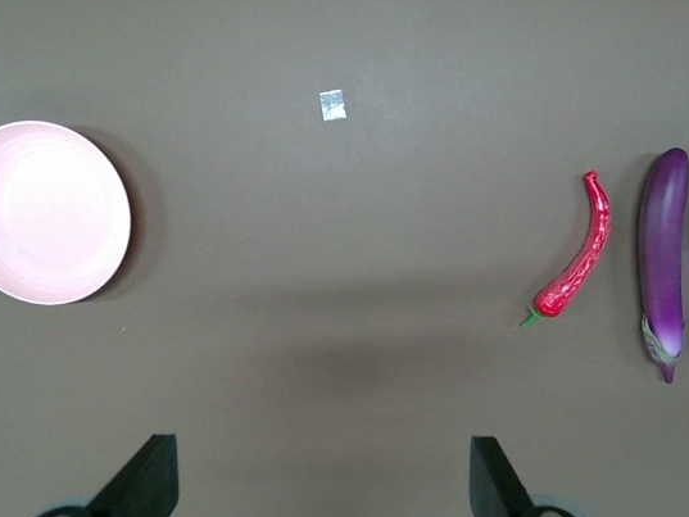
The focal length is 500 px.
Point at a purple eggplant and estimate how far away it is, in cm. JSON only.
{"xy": [665, 189], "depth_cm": 49.2}
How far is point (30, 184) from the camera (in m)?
0.543
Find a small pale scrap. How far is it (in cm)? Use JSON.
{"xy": [334, 109], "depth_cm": 52.4}
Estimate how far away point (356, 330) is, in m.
0.561
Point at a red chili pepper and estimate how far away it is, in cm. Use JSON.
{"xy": [551, 302], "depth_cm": 52.6}
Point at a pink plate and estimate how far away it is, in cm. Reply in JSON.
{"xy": [40, 212], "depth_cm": 54.7}
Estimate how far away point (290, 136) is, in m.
0.530
